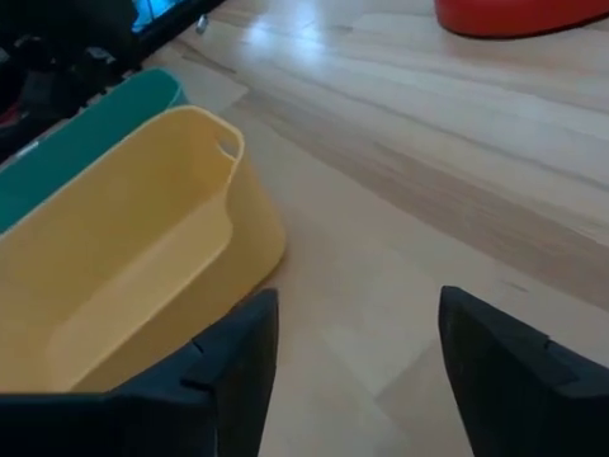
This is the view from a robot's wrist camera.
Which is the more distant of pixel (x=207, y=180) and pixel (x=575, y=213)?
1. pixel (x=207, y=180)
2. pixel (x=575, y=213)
1
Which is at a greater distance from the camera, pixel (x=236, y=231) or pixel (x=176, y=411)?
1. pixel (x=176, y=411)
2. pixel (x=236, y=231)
2
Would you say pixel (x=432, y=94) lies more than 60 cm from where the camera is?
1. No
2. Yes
1
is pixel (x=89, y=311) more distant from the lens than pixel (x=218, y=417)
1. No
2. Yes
2
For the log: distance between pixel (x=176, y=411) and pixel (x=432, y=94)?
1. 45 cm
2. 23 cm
2
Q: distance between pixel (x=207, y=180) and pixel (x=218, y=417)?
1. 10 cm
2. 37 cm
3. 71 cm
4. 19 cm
4
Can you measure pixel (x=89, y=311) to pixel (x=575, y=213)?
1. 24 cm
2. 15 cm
1
